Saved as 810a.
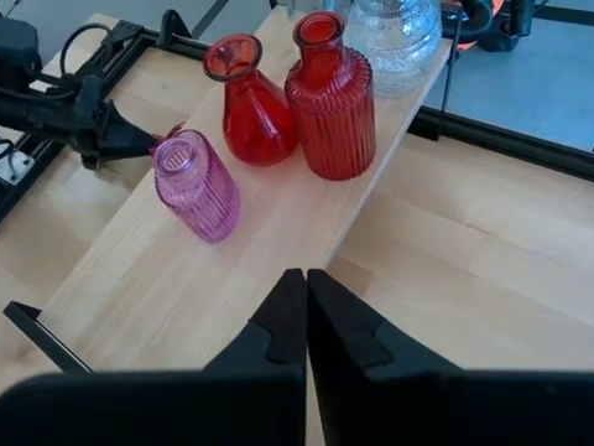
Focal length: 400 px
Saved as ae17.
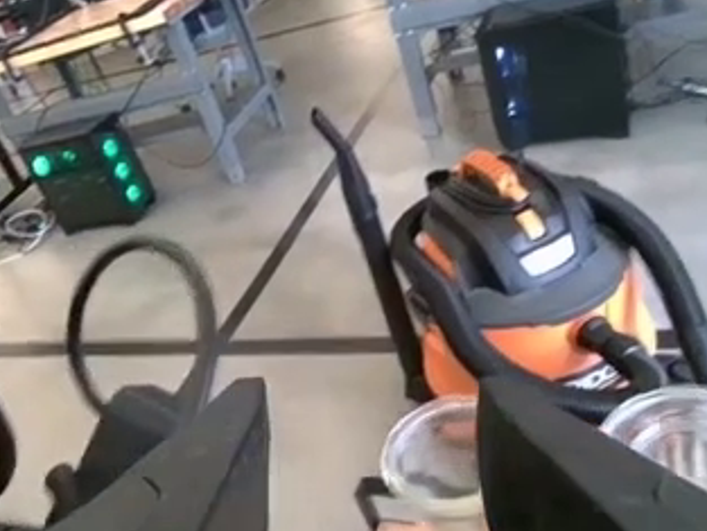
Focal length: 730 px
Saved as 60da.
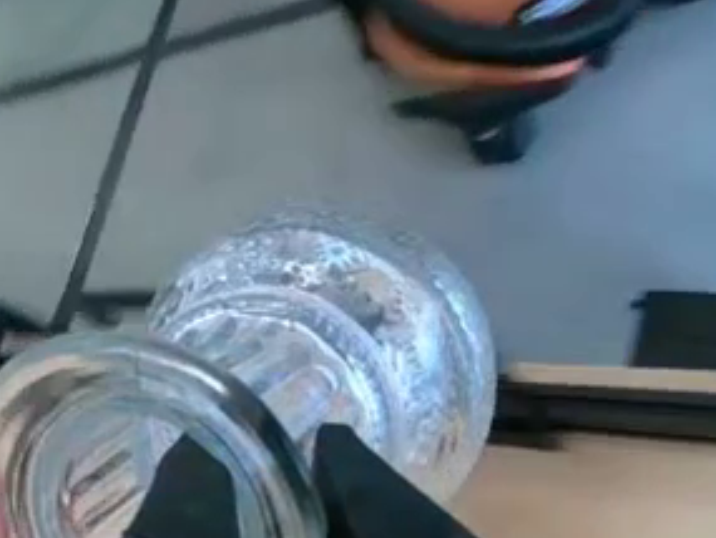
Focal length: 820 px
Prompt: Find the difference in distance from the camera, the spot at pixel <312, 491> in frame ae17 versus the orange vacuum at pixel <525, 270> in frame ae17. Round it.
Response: 31 centimetres

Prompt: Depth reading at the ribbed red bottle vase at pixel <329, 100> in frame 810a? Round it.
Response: 25 centimetres

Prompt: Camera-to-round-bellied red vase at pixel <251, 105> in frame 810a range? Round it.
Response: 29 centimetres

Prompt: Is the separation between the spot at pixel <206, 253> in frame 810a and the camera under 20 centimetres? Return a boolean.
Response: false

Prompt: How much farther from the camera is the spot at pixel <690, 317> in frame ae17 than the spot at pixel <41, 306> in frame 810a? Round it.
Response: 80 centimetres

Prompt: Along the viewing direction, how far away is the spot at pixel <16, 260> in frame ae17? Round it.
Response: 332 centimetres

